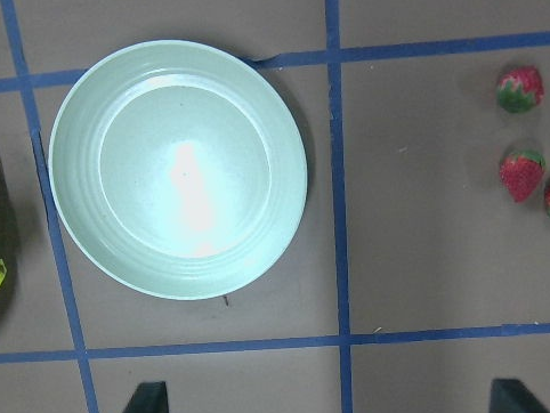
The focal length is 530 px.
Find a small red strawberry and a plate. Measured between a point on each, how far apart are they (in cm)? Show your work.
Small red strawberry: pixel (523, 167), depth ≈ 39.6 cm
Plate: pixel (178, 158), depth ≈ 41.9 cm
Offset across the image ≈ 26.1 cm
Depth offset = 41.9 - 39.6 = 2.3 cm
Straight-line distance = √(offset across the image² + depth offset²) = √(26.1² + 2.3²) = 26.2 cm
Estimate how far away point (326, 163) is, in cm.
42.4
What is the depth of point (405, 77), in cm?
40.3
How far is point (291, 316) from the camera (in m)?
0.466
